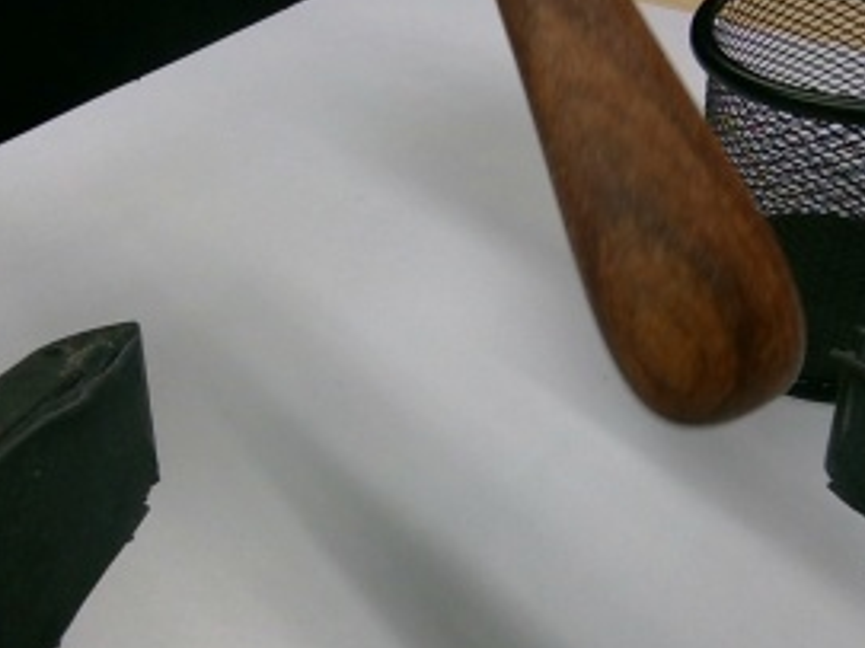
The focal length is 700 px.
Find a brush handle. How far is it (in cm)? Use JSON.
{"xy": [684, 266], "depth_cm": 9.9}
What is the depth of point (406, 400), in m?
0.232
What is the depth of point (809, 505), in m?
0.180
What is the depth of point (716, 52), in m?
0.165
